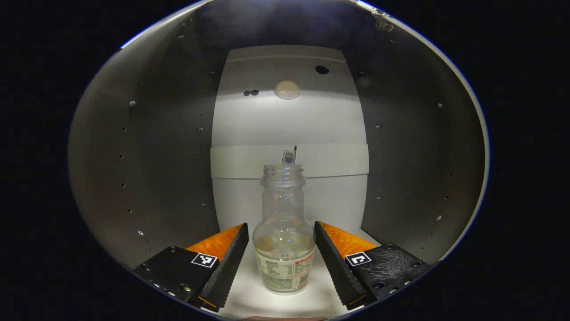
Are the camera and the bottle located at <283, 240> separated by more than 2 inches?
Yep
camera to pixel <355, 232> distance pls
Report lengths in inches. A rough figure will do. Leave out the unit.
11
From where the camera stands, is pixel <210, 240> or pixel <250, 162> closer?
pixel <210, 240>
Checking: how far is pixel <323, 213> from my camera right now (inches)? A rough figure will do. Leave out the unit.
12
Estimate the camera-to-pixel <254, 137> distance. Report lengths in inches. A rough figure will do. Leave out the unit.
12
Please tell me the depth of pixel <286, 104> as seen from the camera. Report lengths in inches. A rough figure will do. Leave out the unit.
12
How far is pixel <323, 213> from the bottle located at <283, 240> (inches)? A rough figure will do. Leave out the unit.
8
